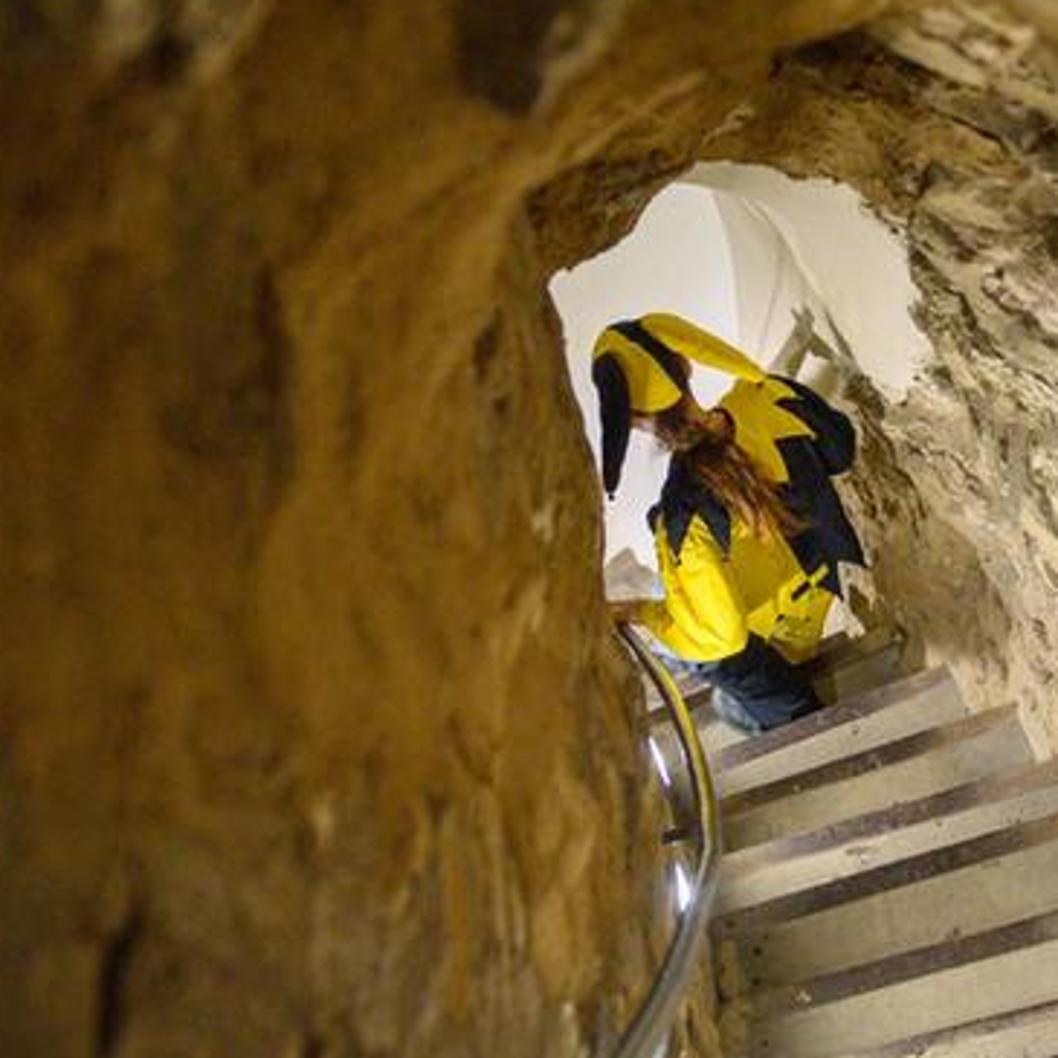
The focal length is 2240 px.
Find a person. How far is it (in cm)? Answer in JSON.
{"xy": [731, 511], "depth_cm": 487.0}
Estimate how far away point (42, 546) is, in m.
1.949
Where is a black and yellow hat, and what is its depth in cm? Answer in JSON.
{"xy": [653, 372], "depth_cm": 455.3}
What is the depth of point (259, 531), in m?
2.179
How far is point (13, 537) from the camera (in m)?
1.921
